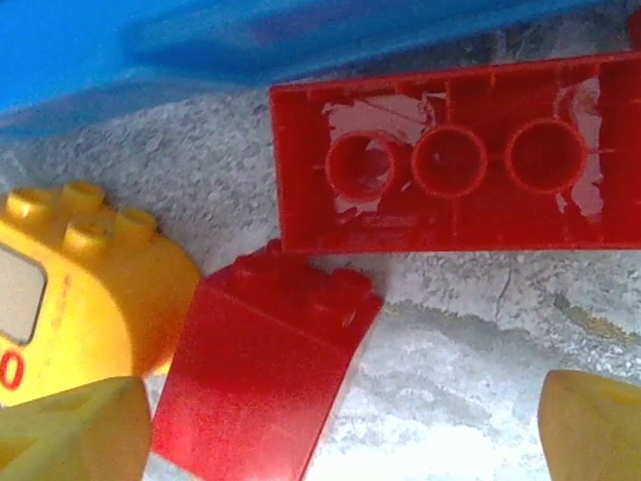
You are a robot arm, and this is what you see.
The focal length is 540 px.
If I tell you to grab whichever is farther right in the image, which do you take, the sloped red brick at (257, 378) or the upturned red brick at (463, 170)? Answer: The upturned red brick
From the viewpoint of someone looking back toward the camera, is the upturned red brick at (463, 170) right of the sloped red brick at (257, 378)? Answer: No
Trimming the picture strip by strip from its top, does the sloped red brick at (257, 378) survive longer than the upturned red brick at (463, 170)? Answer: Yes
